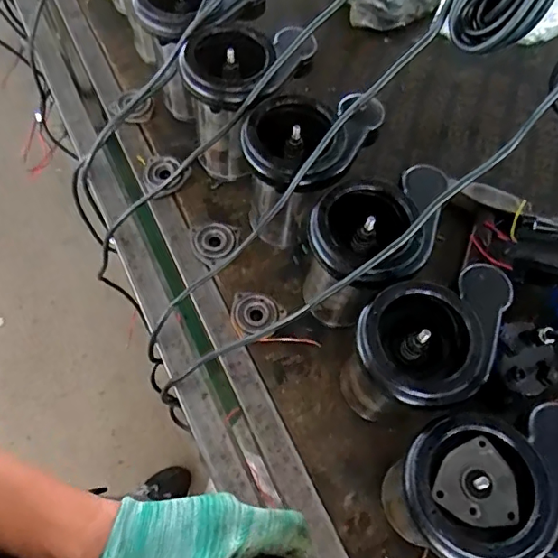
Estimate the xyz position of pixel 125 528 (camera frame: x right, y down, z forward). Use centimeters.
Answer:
(-9.3, 15.3, 31.2)

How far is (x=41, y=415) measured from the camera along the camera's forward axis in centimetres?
144.8

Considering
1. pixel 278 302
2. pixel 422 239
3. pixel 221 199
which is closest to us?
pixel 422 239

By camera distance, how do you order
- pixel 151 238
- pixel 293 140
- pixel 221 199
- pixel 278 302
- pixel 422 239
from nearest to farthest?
pixel 422 239 → pixel 293 140 → pixel 278 302 → pixel 221 199 → pixel 151 238

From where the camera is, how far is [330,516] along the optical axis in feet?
1.82

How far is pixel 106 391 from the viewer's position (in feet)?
4.64

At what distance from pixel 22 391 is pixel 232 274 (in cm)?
108.9

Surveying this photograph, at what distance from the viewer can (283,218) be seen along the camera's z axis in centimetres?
67.3

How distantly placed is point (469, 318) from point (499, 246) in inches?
10.99

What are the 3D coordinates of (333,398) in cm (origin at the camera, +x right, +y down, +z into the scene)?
(6.7, 14.6, 62.3)

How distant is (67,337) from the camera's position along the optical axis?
1442 millimetres

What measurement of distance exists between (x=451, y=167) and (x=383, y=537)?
55.8 centimetres

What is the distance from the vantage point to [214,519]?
1.065 feet

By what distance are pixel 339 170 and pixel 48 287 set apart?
3.914 ft

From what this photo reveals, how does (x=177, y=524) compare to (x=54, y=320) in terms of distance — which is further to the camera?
(x=54, y=320)

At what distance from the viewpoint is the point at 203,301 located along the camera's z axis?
652 mm

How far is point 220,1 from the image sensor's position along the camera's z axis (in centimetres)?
61.5

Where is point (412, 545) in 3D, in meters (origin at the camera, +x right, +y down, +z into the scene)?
(0.143, 0.287, 0.549)

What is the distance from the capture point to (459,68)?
88.8 centimetres

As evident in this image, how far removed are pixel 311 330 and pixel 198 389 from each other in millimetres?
162

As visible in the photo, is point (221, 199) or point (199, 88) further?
point (221, 199)

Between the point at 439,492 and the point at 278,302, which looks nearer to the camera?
the point at 439,492

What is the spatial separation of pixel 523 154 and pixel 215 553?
28.95 inches
